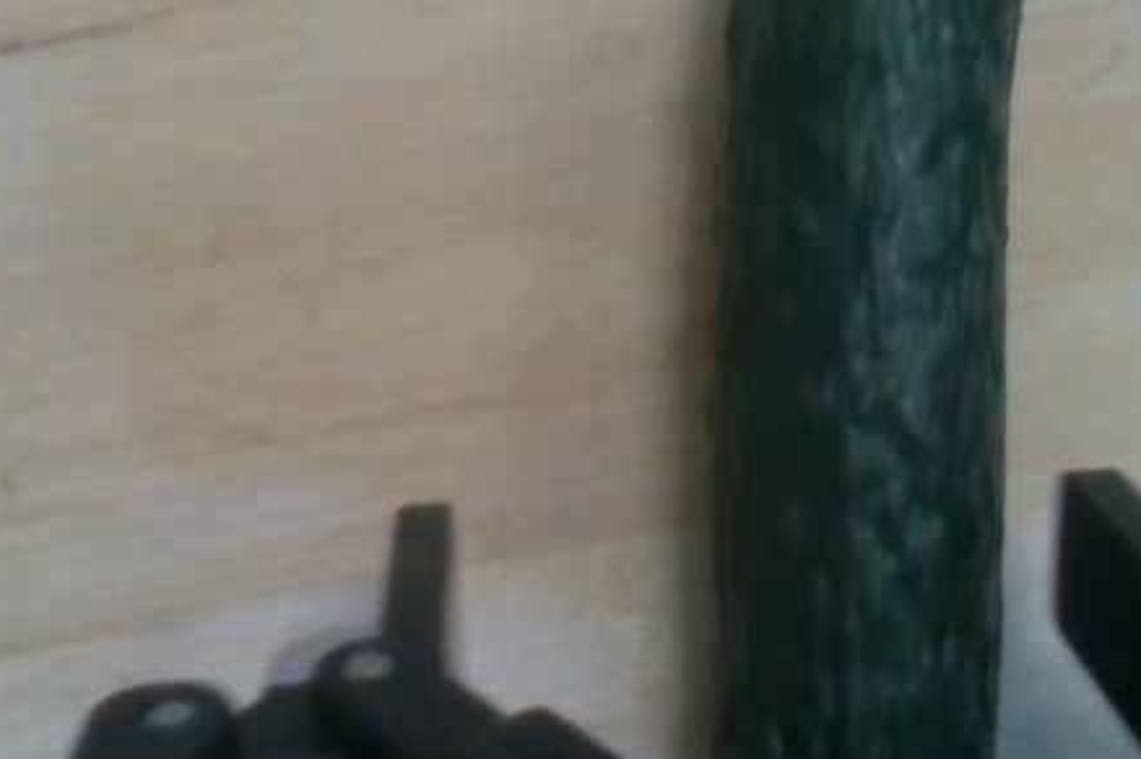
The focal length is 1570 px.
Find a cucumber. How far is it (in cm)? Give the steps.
Location: (861, 230)
Opposite edges: (719, 224), (1004, 235)
Size in pixels = sqrt((1004 - 719)^2 + (235 - 224)^2) = 285 px
Physical size: about 3.5 cm
Depth = focal length * physical size / size in pixels = 1570 * 3.5 / 285 = 19.3 cm
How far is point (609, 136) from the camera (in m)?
0.238
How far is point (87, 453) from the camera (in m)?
0.240
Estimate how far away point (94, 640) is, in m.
0.235
